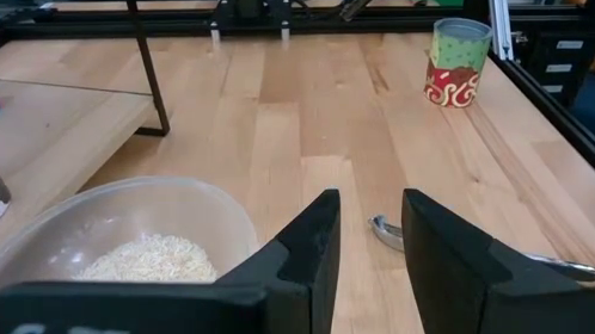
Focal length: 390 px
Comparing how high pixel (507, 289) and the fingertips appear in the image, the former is lower.
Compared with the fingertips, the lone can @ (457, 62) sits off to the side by 12 cm right.
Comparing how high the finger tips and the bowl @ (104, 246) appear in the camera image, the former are higher.
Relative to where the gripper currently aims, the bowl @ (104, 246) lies 17 cm left and 11 cm down.
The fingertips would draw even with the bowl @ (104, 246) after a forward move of 13 cm.
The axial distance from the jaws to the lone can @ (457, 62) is 32 cm.
